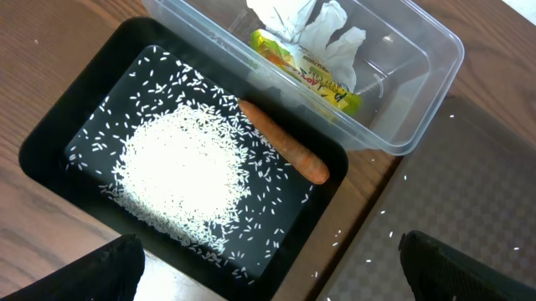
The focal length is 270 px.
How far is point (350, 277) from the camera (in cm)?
31.0
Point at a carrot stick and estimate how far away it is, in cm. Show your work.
Location: (300, 157)
Edges: (241, 100), (325, 180)
Span in the image = √((325 − 241)² + (180 − 100)²) = 116 px
Real span ≈ 12.8 cm
Distance from the camera = focal length × real span ÷ span in the image = 270 × 12.8 ÷ 116 = 29.8 cm
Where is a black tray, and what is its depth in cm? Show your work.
Location: (101, 82)
Edges: (71, 85), (309, 234)
Span in the image = √((309 − 71)² + (234 − 85)²) = 281 px
Real span ≈ 27.9 cm
Distance from the camera = focal length × real span ÷ span in the image = 270 × 27.9 ÷ 281 = 26.8 cm
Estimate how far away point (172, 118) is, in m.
0.30
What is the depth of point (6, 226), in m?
0.27
